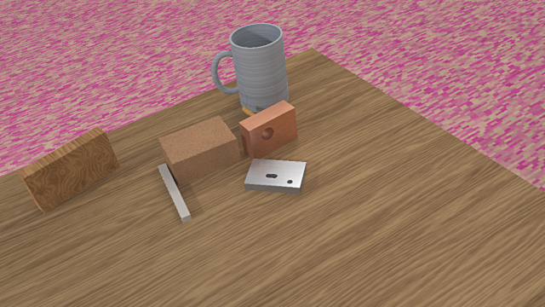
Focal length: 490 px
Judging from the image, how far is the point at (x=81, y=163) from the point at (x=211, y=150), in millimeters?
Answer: 178 mm
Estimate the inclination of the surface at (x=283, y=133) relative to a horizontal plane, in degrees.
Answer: 90 deg
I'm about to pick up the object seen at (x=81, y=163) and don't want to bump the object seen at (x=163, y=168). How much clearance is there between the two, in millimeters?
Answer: 63 mm
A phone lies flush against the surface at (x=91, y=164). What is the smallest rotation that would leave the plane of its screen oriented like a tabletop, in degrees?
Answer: 90 deg
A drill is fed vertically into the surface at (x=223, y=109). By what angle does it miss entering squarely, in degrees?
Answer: 0 deg
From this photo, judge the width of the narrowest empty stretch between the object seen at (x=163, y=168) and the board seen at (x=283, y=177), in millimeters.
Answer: 79 mm
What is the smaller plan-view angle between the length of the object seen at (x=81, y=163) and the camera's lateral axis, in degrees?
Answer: 45 deg
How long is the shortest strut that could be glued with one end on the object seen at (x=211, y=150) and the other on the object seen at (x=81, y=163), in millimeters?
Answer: 66 mm
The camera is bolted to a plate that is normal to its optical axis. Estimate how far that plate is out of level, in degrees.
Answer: 50 deg
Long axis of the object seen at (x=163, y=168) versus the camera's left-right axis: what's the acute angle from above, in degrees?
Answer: 64 deg
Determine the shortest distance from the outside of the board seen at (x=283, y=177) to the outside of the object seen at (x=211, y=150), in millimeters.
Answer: 21 mm
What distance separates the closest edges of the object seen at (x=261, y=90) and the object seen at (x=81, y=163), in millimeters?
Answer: 185 mm
